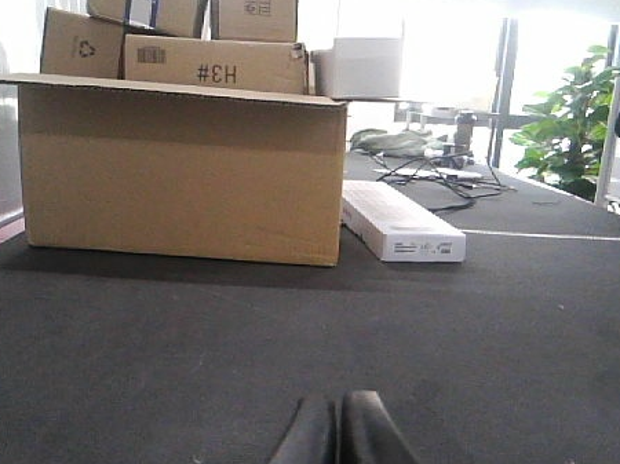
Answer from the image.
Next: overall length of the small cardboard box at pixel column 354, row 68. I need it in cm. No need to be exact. Roughly 12 centimeters at its longest.
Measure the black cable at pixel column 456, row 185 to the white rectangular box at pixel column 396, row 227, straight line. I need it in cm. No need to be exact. roughly 96 centimeters
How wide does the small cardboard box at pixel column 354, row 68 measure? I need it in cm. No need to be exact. My estimate is 7 centimeters.
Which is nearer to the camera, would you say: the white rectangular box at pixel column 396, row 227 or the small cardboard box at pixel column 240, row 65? I'd say the small cardboard box.
